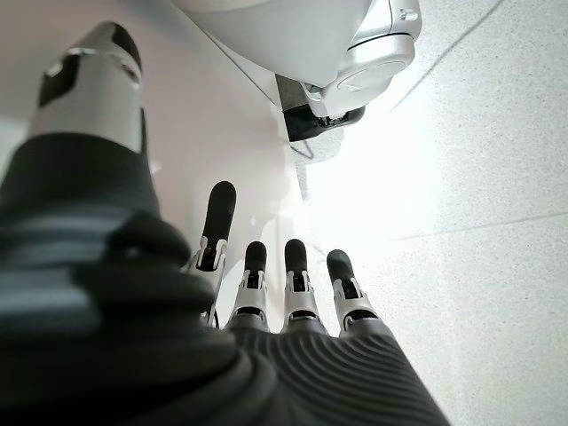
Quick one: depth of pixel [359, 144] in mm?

573

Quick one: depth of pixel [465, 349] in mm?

551

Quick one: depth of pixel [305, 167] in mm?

595

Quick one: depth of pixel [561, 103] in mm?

496

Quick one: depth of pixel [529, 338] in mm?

530

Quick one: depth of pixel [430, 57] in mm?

535

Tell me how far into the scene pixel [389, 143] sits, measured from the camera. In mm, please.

562

